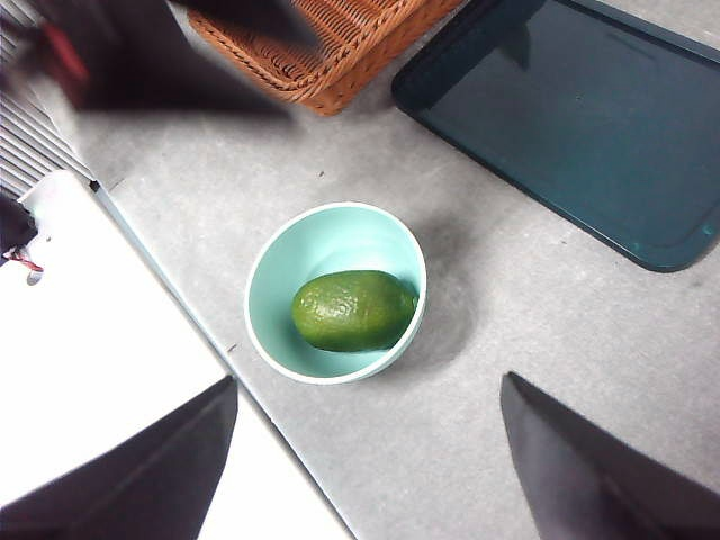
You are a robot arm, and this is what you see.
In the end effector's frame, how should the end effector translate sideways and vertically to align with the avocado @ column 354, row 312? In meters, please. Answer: To line the gripper up with the avocado @ column 354, row 312 in its own frame, it should move 0.009 m to the left and 0.064 m down.
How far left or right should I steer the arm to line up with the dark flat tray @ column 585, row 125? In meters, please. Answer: Something like 0.156 m to the right.
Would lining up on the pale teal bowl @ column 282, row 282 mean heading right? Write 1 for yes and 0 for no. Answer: 0
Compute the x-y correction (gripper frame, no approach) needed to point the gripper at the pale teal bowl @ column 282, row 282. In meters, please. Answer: The gripper should go 0.060 m to the left and 0.065 m down.
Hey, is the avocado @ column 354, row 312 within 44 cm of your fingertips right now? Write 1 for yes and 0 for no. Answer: 1
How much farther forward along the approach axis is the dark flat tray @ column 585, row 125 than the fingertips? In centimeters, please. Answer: Around 27.6 cm to go.
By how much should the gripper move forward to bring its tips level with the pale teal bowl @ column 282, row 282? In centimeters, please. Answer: That'd be 22.0 cm.
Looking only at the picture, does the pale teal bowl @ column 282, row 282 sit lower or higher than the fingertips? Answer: In the picture, the pale teal bowl @ column 282, row 282 appears higher than the fingertips.
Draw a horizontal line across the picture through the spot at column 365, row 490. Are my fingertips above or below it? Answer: The fingertips appear above the spot at column 365, row 490 in the picture.
